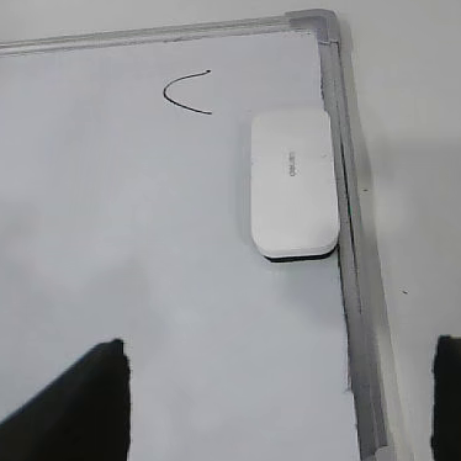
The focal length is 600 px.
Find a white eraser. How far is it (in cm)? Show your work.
Pixel: (293, 175)
Endpoints: (251, 187), (334, 180)
Apparent size = √((334 - 251)² + (187 - 180)²) = 83 px
Physical size ≈ 6.0 cm
Depth = focal length × physical size / apparent size = 600 × 6.0 / 83 = 43.4 cm
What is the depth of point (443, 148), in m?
0.48
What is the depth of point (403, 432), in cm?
37.3
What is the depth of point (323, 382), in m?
0.38
